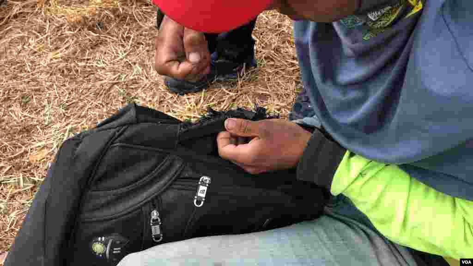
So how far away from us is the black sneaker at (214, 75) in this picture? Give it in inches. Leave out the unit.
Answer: 53.4
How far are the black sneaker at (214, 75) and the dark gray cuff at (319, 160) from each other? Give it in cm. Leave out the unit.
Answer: 49.4
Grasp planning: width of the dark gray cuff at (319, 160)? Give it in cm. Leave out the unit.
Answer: 6.6
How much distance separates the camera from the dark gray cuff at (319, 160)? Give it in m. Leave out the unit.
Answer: 0.919
